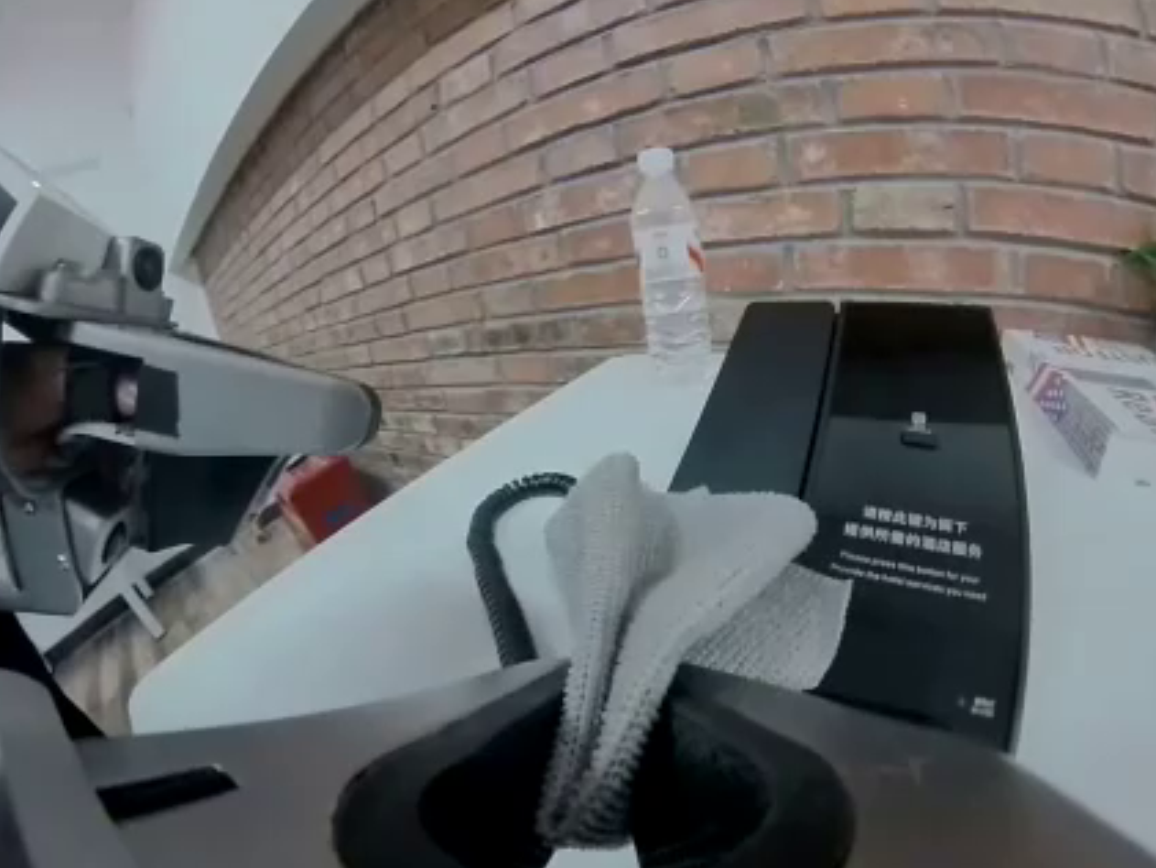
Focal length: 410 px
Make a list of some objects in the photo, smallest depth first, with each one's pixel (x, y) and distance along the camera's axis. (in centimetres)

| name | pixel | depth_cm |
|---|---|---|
| clear plastic water bottle | [665, 232] | 34.7 |
| red object | [319, 498] | 101.3 |

